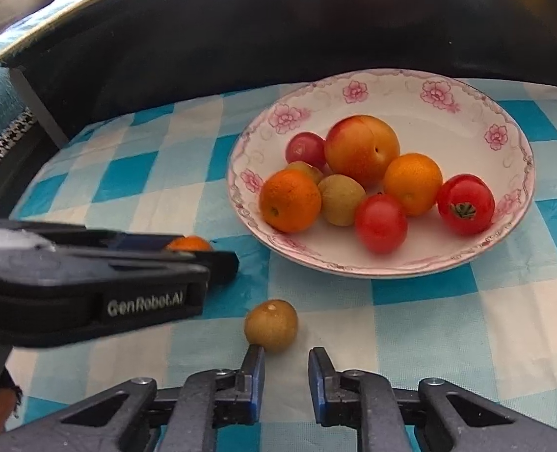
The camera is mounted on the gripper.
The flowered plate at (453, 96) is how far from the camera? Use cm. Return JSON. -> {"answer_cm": 22.6}
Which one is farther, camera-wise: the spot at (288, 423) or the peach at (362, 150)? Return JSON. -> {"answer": "peach at (362, 150)"}
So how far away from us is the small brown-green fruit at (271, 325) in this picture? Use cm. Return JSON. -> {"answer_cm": 14.7}
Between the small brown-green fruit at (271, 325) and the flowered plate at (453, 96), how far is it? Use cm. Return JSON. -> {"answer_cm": 20.0}
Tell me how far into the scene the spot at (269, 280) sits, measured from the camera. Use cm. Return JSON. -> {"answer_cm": 20.3}
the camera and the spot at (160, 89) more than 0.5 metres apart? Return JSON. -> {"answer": false}
